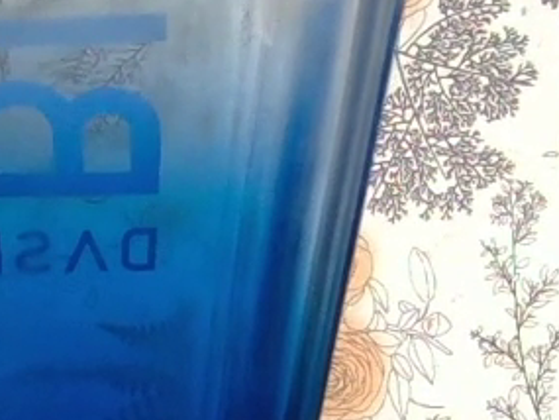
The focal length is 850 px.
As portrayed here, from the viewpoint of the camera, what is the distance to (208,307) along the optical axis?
86 millimetres

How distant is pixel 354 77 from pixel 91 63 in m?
0.024

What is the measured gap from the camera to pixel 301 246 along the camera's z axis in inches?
3.42

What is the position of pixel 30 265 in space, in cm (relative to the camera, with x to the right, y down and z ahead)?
(-2.3, 0.5, 7.7)

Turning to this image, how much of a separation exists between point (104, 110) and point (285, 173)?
1.9cm

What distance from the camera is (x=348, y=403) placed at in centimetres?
32.8

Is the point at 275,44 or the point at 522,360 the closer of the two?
the point at 275,44

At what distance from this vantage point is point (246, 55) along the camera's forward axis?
0.078 m

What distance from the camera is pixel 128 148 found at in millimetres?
77

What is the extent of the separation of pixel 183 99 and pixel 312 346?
0.102ft

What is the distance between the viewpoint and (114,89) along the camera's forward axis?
75 mm

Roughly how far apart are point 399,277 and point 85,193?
261mm

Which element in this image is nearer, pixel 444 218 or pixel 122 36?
pixel 122 36

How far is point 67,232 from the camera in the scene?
0.077 metres

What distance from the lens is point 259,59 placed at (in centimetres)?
7.8

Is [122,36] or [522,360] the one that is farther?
[522,360]

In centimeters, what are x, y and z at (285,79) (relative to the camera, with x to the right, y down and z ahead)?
(0.0, -1.2, 8.0)

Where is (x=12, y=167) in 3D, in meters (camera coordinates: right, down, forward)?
(-0.024, -0.004, 0.073)

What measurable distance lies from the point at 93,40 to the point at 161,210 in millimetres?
17

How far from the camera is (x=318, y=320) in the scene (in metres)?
0.091

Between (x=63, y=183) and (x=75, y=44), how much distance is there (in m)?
0.012
